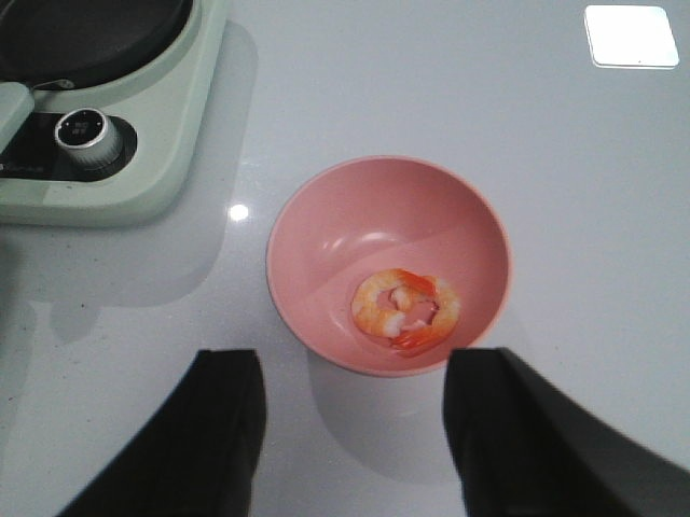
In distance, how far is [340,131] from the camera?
0.410 meters

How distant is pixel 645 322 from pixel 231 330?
0.258 meters

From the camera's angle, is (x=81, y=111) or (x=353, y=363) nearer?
(x=353, y=363)

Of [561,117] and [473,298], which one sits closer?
[473,298]

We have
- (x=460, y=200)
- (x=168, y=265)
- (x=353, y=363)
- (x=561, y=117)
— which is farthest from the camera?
(x=561, y=117)

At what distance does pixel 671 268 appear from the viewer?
348mm

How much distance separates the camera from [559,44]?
1.461 ft

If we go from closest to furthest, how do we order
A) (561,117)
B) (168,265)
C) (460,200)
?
1. (460,200)
2. (168,265)
3. (561,117)

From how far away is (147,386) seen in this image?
0.323 metres

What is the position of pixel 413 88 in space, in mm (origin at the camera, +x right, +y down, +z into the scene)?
(58, -127, 428)

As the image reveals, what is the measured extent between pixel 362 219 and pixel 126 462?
0.271 meters

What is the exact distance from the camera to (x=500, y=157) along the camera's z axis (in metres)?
0.394

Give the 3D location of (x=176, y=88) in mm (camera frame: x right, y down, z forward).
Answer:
(-110, -104, 355)

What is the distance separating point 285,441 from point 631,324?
222 millimetres

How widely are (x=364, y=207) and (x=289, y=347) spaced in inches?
3.94

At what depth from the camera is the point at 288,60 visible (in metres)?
0.446

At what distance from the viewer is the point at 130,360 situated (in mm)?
331

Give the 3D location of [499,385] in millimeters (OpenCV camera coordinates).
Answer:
(29, 26, 99)

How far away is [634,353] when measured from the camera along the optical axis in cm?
32.3

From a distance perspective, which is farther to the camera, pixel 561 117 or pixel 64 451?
pixel 561 117

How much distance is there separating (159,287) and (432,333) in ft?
0.594

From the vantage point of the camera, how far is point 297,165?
396 mm

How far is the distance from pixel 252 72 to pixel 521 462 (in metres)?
0.412
